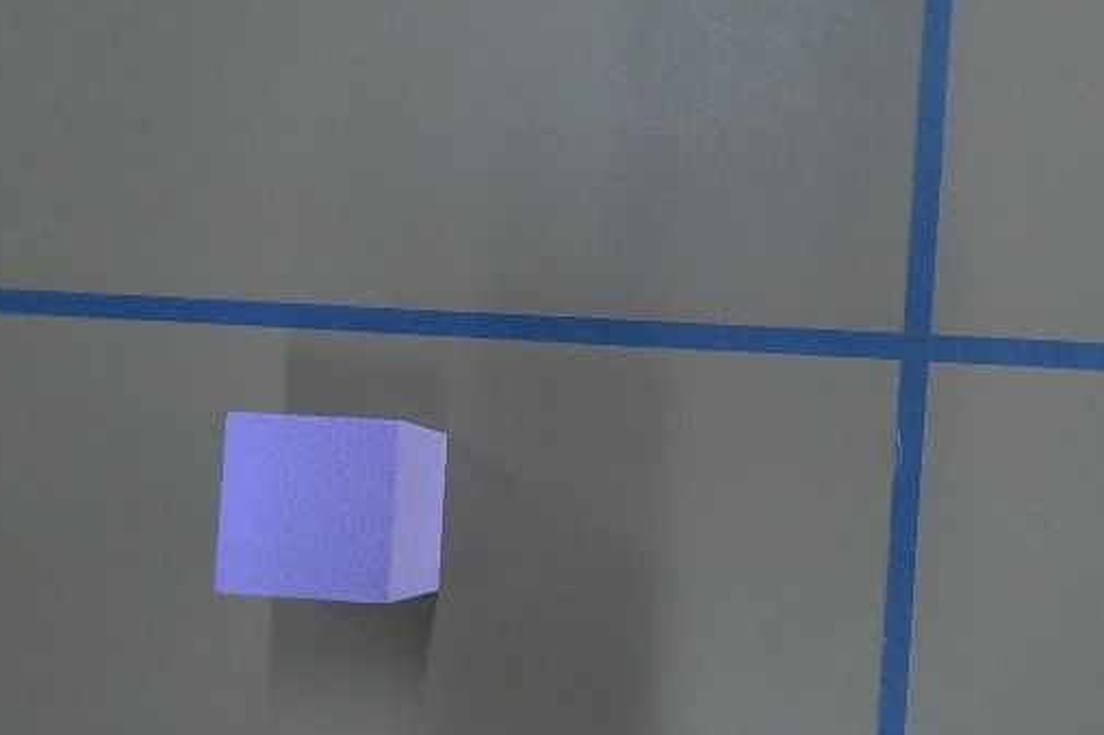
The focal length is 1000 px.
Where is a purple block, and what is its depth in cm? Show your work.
Pixel: (326, 508)
Edge pixels: (220, 502), (441, 516)
Size in pixels = √((441 - 220)² + (516 - 502)²) = 221 px
Actual size ≈ 7.8 cm
Depth = focal length × actual size / size in pixels = 1000 × 7.8 / 221 = 35.3 cm
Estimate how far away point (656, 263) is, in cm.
38.3
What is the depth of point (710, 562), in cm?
37.7
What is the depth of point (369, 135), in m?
0.397
